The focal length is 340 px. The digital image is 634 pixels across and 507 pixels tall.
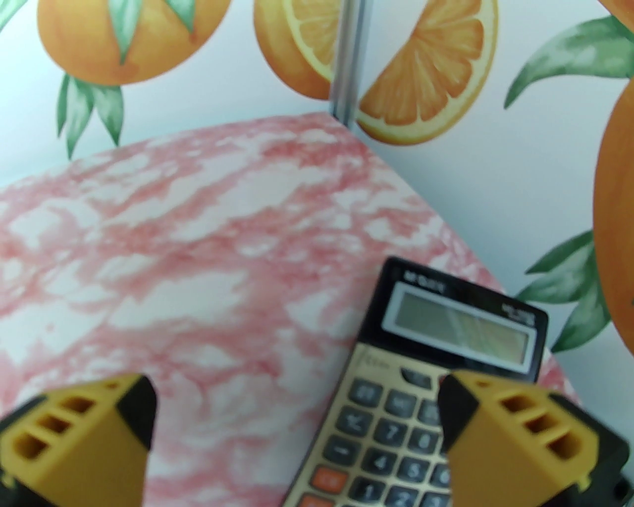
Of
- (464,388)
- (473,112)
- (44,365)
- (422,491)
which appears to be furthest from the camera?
(473,112)

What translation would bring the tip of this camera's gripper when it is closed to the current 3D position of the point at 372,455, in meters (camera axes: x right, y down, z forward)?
(0.039, 0.070, 0.057)

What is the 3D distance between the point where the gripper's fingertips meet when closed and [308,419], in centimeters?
10.9

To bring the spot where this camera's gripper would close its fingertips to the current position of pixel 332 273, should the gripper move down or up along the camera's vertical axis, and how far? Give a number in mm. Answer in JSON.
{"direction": "up", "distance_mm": 22}

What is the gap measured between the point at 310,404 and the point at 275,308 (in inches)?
2.99

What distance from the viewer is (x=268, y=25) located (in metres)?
0.378

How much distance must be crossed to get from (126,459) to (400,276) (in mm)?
192

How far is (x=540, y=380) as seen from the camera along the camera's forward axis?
195 millimetres

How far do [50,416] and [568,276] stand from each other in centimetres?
36.0

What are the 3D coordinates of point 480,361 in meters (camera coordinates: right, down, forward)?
(0.120, 0.080, 0.180)

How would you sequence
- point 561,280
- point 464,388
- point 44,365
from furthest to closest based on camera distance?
point 561,280 > point 44,365 > point 464,388

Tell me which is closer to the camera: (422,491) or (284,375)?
(422,491)

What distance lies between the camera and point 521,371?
17.2 centimetres

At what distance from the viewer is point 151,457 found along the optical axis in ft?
0.488

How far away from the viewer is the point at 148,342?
0.672ft

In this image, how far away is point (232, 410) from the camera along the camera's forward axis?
180 mm

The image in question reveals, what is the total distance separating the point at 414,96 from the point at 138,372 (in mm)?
411

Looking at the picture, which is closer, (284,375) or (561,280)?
(284,375)

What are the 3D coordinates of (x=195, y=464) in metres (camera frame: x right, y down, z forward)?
(-0.060, 0.132, 0.151)

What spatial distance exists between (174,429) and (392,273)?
0.174 meters

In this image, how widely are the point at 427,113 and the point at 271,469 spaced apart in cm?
39.2

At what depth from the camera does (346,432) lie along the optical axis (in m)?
0.157

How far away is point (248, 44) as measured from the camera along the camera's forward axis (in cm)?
38.8

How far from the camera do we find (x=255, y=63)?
0.412m

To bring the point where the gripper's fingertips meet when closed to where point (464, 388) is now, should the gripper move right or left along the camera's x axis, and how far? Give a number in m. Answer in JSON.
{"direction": "right", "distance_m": 0.045}

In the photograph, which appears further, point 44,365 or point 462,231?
point 462,231

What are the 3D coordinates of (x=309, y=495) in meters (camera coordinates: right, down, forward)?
(0.006, 0.135, 0.132)
